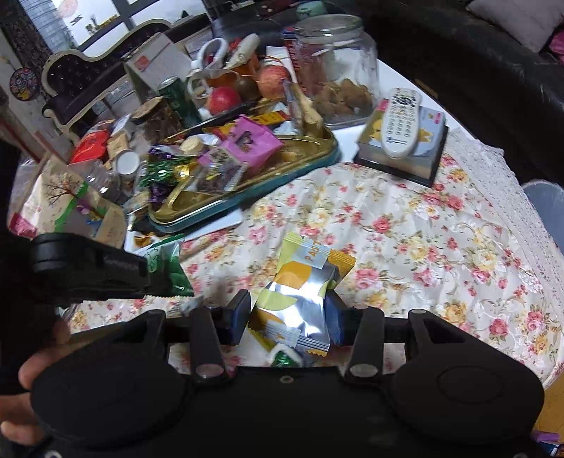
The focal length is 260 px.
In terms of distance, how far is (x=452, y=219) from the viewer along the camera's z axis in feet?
0.942

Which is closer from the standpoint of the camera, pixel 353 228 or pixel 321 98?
pixel 353 228

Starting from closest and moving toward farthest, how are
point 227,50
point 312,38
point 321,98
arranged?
1. point 312,38
2. point 321,98
3. point 227,50

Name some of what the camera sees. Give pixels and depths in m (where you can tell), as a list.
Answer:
- yellow-and-silver snack packet (300,292): 0.136 m
- glass jar (338,70)
- floral-clothed counter (423,229): 0.294 m

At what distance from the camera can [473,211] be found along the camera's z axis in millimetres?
282

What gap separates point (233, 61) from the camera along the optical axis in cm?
54.8

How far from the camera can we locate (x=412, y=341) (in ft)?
0.239

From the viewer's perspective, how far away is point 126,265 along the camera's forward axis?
0.145 meters

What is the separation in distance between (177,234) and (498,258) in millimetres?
439

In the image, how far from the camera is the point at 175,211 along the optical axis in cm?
33.3

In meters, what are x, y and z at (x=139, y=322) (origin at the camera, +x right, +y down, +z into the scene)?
(-0.052, 0.031, 0.077)

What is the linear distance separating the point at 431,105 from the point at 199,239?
18.62 inches

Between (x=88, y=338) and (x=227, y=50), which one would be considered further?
(x=227, y=50)

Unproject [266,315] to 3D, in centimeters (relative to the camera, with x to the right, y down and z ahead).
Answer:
(-1.2, 4.4, 13.3)

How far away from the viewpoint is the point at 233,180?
0.320 meters

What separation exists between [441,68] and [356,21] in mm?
644

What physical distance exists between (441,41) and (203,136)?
32.76 inches

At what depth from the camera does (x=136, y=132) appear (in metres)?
0.586
